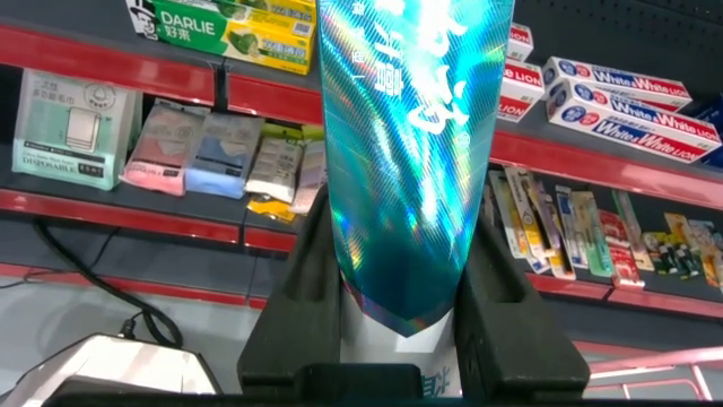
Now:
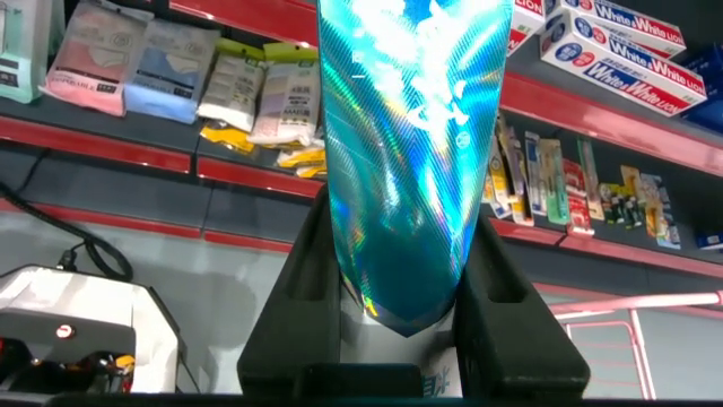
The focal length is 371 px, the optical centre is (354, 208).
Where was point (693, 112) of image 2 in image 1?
[713, 157]
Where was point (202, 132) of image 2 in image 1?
[249, 205]
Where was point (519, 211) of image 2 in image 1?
[557, 265]
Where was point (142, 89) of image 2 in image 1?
[200, 172]
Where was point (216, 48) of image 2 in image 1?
[261, 132]
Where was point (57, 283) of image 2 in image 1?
[117, 350]
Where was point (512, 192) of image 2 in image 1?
[548, 246]
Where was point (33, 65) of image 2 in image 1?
[116, 158]
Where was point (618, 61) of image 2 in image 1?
[622, 118]
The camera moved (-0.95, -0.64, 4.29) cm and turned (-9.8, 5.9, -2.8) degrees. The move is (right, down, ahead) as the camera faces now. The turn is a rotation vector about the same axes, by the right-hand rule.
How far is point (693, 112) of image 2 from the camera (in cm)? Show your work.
Same point in image 1: (713, 157)
Lens distortion: small
Corrected for the turn = (713, 157) rotated by (9.8, -5.9, 2.8) degrees = (659, 114)
Shift in x = 659 - 693 = -34 px
Pixels from centre = 659 - 354 = 305 px
Depth = (focal length * move right - pixels from centre * move ahead) / shift = (371 * (-0.95) - 305 * 4.29) / (-34) = (-352.45 - 1308.45) / (-34) = -1660.9 / (-34) = 48.9 cm
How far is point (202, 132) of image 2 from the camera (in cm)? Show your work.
Same point in image 1: (249, 205)
Lens distortion: small
Corrected for the turn = (249, 205) rotated by (9.8, -5.9, 2.8) degrees = (206, 133)
Shift in x = 206 - 202 = 4 px, too small to triangulate
Depth: about 71.6 cm
